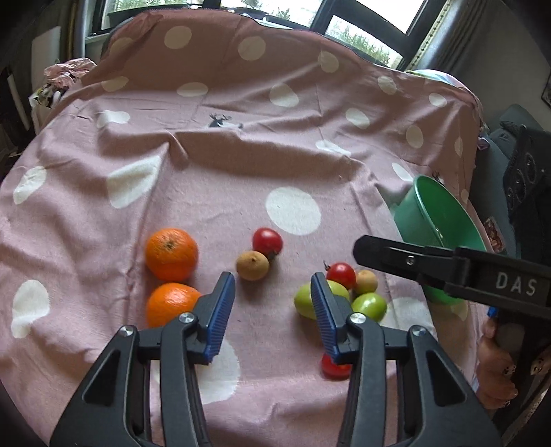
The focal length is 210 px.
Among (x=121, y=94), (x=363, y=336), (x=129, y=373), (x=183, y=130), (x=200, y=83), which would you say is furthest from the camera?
(x=200, y=83)

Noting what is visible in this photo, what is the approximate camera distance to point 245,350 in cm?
14.2

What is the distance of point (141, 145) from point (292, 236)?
207mm

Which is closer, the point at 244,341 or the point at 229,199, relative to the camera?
the point at 244,341

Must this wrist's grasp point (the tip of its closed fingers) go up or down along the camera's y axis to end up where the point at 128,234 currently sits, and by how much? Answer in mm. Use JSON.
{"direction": "up", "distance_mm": 27}

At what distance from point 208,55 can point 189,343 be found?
54.1cm

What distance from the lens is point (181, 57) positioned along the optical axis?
338mm

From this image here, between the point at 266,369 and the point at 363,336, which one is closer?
the point at 363,336

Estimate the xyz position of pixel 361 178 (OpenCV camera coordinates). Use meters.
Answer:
(0.126, -0.069, 0.290)

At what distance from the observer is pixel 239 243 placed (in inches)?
7.86

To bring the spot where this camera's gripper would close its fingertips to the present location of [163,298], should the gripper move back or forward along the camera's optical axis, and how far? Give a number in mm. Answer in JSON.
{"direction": "back", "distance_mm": 18}

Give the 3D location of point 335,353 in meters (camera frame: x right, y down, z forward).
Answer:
(0.022, 0.047, 0.065)

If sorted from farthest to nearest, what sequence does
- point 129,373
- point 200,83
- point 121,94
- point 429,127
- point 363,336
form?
1. point 429,127
2. point 200,83
3. point 121,94
4. point 363,336
5. point 129,373

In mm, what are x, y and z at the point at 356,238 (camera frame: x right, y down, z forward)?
(96, 16, 239)

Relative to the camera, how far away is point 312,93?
16.59 inches

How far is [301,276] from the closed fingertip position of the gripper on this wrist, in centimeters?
7.2

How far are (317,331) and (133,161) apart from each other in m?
0.259

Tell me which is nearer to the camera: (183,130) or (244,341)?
(244,341)

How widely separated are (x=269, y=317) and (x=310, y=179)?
18.8 centimetres

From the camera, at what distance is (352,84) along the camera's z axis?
1.500ft

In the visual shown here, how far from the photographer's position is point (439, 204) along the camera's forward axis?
295 mm

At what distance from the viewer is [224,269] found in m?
0.180

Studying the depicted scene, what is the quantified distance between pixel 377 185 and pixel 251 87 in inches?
12.91

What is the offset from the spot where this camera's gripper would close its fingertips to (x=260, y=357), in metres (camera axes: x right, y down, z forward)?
(-0.012, 0.069, 0.012)

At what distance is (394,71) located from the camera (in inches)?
18.15

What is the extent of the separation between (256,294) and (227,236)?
0.206ft

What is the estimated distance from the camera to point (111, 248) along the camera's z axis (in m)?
0.132
